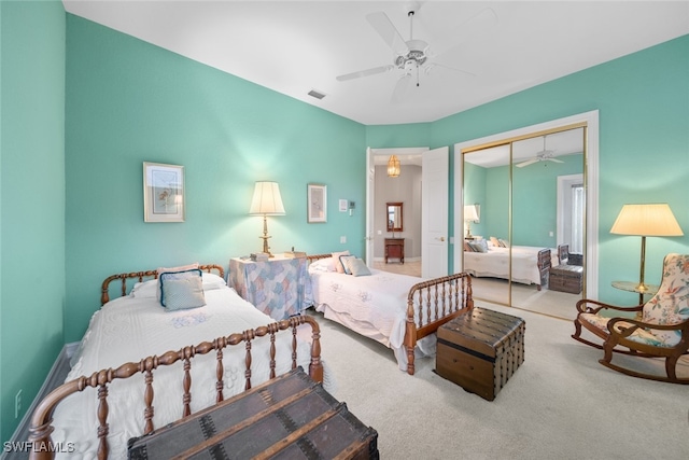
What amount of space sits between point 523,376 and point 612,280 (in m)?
1.99

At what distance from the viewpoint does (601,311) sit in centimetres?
328

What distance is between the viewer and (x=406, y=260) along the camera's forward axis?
8602 mm

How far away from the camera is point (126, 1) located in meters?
2.30

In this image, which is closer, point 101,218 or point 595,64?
point 101,218

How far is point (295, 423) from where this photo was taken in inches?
42.6

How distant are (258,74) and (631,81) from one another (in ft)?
14.7

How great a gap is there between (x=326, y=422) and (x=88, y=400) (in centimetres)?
107

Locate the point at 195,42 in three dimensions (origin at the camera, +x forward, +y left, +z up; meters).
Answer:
(2.84, 1.62, 2.03)

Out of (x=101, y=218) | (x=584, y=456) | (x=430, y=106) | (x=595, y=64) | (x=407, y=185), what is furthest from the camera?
(x=407, y=185)

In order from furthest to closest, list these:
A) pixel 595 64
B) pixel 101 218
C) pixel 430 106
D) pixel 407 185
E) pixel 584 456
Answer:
pixel 407 185, pixel 430 106, pixel 595 64, pixel 101 218, pixel 584 456

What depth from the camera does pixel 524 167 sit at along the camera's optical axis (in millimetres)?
4027

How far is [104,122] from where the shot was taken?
263 cm

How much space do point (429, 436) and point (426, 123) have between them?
195 inches

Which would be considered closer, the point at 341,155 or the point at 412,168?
the point at 341,155

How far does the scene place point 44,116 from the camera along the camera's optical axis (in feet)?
6.47

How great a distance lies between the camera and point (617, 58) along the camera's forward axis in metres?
3.12

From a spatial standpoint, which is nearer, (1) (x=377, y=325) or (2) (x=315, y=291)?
(1) (x=377, y=325)

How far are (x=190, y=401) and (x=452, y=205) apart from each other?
4623 mm

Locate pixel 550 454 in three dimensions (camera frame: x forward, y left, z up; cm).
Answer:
(159, -125, -136)

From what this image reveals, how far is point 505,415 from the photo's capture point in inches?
75.1

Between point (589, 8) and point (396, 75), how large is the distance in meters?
1.85

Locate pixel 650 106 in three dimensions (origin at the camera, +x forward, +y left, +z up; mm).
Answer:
(2920, -3416, 1381)
